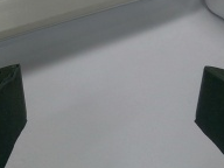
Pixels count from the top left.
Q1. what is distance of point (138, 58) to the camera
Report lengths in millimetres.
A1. 272 mm

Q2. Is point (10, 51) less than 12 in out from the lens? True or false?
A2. True

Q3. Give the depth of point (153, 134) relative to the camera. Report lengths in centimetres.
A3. 22.5 cm

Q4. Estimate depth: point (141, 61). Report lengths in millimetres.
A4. 270 mm

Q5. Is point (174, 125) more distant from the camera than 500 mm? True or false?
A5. False

